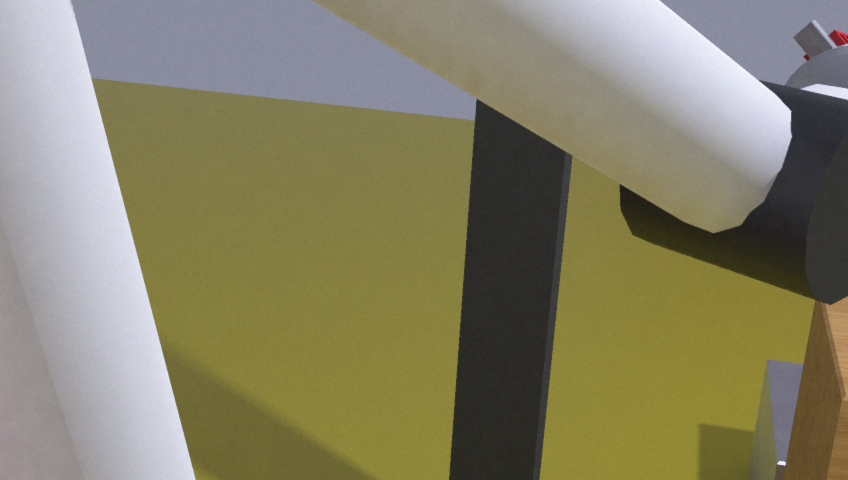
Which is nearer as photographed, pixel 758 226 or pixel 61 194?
pixel 61 194

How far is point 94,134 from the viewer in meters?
0.28

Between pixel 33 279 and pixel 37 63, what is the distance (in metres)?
0.05

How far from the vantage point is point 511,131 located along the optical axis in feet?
5.37

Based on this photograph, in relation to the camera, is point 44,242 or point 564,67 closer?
point 44,242

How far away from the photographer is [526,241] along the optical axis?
168.3 centimetres

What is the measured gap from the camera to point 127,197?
3709 millimetres

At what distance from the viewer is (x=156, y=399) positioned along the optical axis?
305 mm

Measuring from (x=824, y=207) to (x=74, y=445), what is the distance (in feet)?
0.86

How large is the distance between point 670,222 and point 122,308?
237 mm

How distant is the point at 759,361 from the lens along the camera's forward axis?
2855 millimetres

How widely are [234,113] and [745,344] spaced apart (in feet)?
8.03

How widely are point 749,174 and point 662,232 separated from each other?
0.198ft

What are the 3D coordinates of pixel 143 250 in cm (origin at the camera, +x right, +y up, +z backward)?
(-76.2, -2.9, -330.2)

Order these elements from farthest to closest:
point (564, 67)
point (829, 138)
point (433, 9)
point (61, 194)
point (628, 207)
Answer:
point (628, 207) → point (829, 138) → point (564, 67) → point (433, 9) → point (61, 194)

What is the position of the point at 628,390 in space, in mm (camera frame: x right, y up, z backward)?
(450, -331, -2676)

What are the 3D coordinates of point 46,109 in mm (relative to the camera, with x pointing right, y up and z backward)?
(-80, 28, -258)

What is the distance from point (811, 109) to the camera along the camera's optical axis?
1.414 feet

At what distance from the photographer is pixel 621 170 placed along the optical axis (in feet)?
1.30

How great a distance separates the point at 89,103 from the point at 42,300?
4.5 centimetres

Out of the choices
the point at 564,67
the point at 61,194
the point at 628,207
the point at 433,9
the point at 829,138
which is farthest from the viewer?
the point at 628,207

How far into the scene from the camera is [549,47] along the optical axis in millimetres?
338
